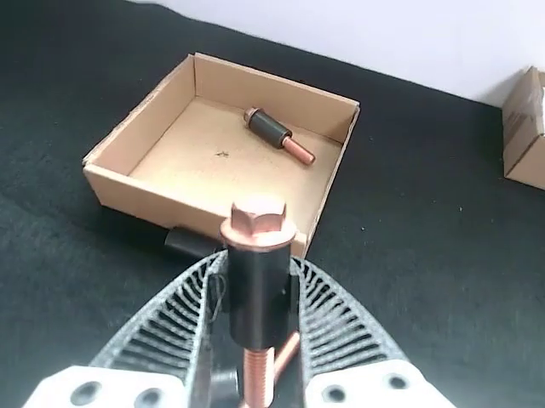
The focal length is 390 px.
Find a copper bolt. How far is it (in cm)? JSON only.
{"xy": [258, 223], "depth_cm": 10.6}
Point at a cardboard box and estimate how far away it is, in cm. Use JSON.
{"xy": [171, 199], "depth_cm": 25.1}
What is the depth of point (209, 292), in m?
0.108
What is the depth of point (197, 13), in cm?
46.5
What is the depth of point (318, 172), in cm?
32.9
